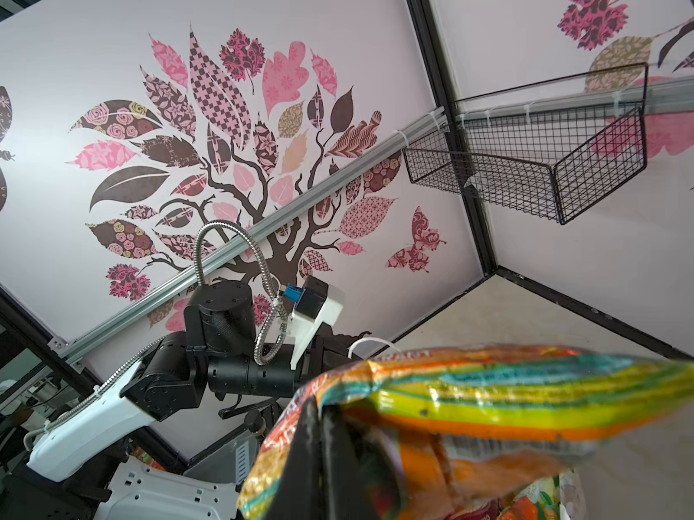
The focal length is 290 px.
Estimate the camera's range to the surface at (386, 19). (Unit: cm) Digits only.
62.3
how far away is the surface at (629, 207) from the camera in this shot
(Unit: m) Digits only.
0.526
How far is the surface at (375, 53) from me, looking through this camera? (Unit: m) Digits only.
0.636
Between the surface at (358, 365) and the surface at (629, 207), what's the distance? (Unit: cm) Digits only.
64.6
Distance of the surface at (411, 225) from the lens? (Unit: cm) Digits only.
80.8
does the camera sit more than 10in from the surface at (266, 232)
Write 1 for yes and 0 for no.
1
